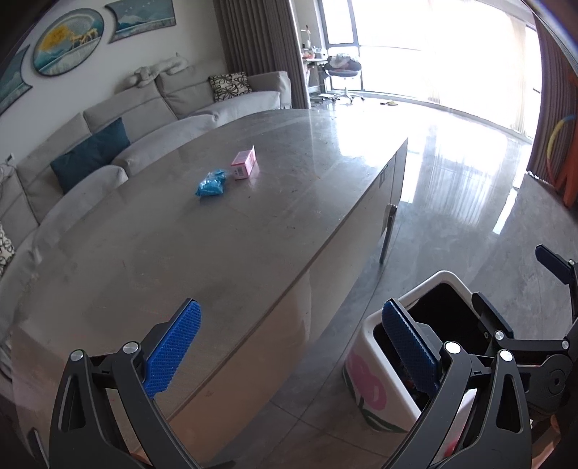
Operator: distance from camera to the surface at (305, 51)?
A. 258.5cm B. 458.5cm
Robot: A.
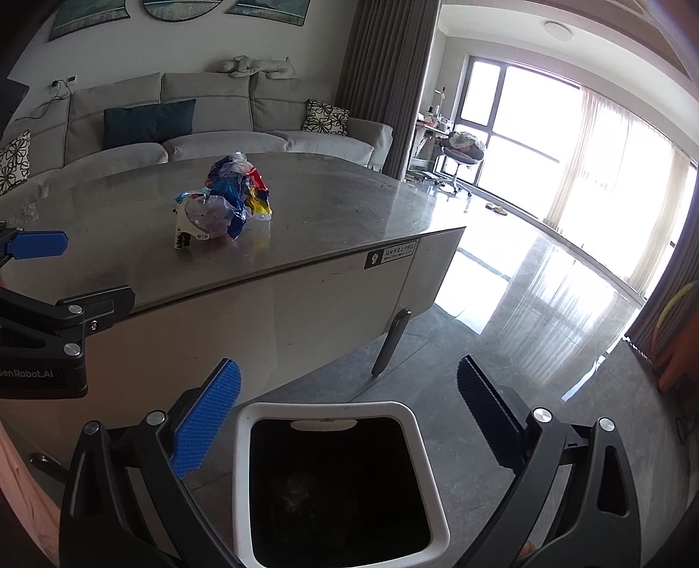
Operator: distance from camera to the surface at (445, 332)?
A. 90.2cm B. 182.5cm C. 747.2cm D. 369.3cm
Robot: A.
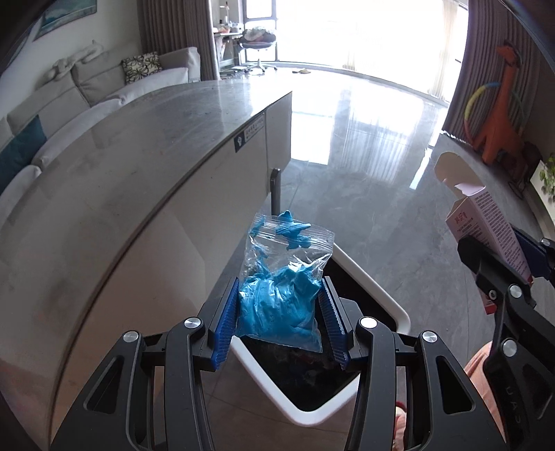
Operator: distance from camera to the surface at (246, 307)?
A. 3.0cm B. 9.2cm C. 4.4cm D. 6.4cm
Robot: B.
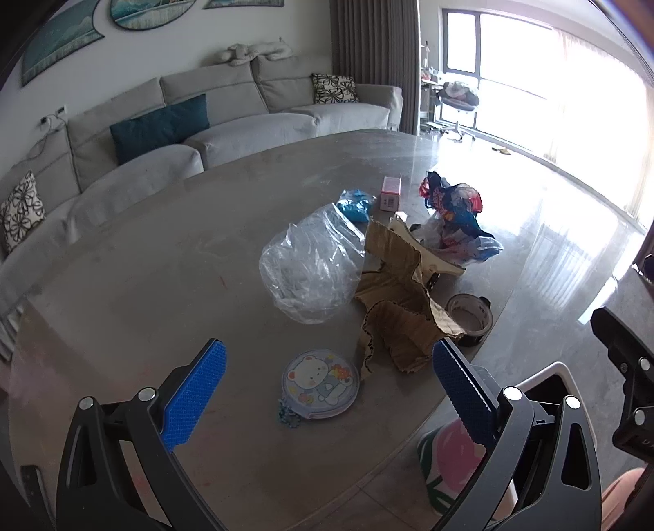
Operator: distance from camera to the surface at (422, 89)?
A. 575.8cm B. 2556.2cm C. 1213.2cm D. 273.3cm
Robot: D.
